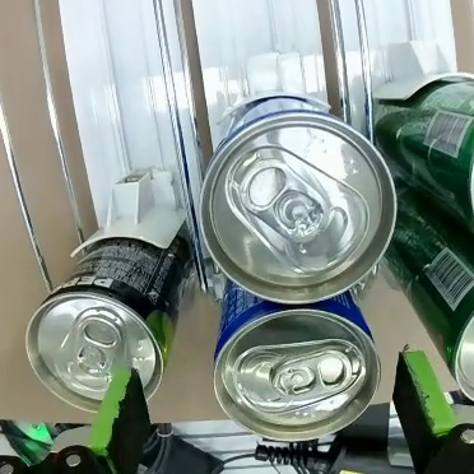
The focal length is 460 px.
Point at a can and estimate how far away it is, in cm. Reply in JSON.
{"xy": [298, 198], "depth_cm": 11.6}
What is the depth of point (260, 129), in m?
0.112
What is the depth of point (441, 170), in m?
0.133
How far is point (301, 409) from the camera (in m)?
0.139
